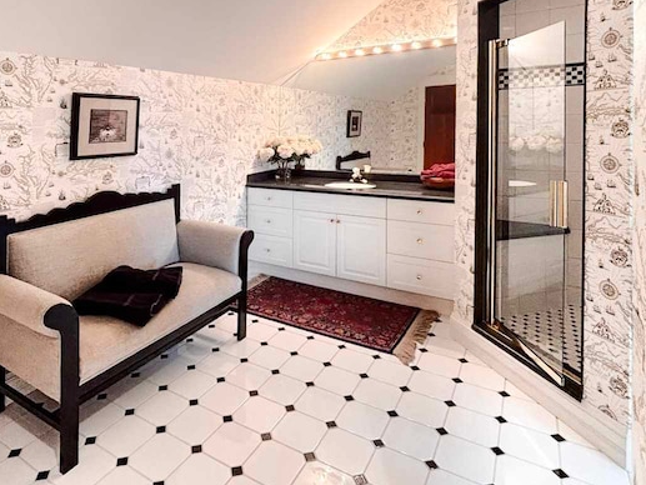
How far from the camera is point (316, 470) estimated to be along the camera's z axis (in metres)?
1.97

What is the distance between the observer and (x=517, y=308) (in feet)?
10.1

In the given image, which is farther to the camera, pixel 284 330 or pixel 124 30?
pixel 284 330

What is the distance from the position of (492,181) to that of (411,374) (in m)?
1.24

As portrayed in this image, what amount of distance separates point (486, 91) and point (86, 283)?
250 cm

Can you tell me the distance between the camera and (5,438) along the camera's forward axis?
2.08 metres

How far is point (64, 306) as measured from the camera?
1835 millimetres

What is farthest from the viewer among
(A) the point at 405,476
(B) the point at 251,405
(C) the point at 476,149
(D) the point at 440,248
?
(D) the point at 440,248

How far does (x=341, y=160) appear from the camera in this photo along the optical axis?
14.8 ft

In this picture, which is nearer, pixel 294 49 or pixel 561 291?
pixel 561 291

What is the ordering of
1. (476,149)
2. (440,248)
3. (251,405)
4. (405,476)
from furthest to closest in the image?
1. (440,248)
2. (476,149)
3. (251,405)
4. (405,476)

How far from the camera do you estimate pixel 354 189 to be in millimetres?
3837

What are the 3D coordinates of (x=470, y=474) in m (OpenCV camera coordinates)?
(0.61, 0.97, 1.99)

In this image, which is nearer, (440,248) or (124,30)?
(124,30)

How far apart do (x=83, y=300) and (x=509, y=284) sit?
2505 mm

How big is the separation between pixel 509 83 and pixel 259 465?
247cm

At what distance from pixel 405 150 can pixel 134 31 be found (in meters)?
2.35

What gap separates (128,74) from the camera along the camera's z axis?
9.43ft

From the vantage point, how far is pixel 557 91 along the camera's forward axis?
2.83 metres

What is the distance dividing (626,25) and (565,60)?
0.81 meters

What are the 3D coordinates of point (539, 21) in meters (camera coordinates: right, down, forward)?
(1.20, -1.22, 2.68)

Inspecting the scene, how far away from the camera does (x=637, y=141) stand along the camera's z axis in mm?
543

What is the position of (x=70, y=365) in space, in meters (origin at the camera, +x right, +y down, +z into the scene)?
(-1.04, 0.51, 1.87)
